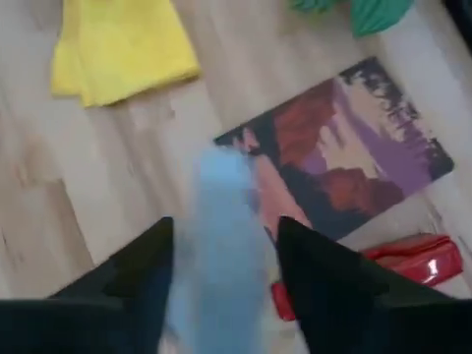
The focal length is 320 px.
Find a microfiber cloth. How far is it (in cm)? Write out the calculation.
Position in the image: (123, 49)
Edges: (54, 53), (194, 53)
Size in the image = 194 − 54 = 140 px
Real size ≈ 15.8 cm
Distance = focal length × real size / size in the image = 320 × 15.8 / 140 = 36.1 cm
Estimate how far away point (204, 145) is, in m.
0.356
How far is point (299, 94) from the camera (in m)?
0.368
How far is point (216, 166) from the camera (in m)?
0.348
